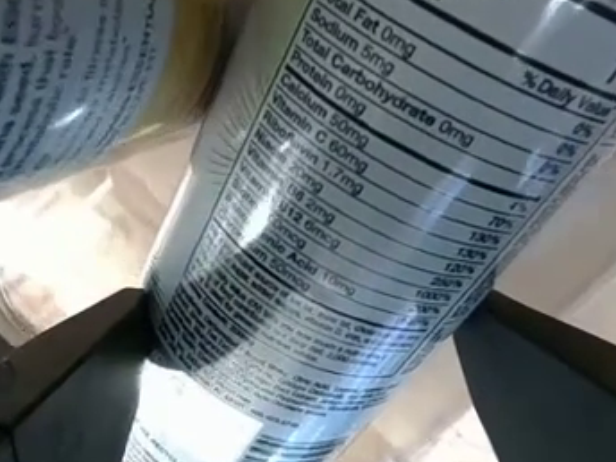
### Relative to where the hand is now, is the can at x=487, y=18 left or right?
right

